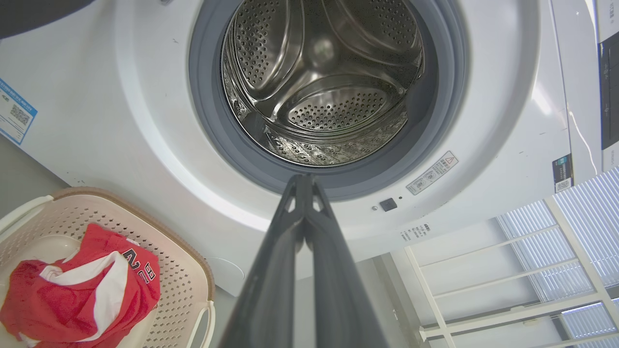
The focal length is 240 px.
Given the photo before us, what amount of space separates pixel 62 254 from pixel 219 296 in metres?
0.331

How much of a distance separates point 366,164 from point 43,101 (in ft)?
1.598

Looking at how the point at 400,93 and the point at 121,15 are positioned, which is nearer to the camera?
the point at 121,15

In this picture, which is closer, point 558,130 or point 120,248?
point 558,130

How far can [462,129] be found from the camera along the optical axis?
0.312 meters

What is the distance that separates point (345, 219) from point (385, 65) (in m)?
0.437

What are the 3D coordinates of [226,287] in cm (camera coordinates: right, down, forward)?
(-19.5, 29.0, 56.8)

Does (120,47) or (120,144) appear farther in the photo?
(120,144)

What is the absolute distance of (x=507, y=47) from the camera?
251 mm

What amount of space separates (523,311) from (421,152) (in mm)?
2465

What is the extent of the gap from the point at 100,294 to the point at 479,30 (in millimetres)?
570

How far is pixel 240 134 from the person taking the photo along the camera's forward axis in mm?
416

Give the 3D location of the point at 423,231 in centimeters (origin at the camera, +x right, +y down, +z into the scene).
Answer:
(19.6, 10.9, 40.2)

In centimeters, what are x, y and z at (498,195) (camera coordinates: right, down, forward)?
(28.2, 4.3, 34.6)

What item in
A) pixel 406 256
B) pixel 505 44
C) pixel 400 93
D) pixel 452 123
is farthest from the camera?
pixel 406 256

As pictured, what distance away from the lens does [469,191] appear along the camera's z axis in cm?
34.5

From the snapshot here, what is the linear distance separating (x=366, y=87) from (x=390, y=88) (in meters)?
0.068

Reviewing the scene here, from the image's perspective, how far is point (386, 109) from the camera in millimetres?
714

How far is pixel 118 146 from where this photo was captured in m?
0.351

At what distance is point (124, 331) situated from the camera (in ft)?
1.149

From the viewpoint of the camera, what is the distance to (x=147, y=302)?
1.171ft

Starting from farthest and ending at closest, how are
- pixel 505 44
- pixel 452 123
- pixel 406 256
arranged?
pixel 406 256 > pixel 452 123 > pixel 505 44

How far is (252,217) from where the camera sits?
433 millimetres
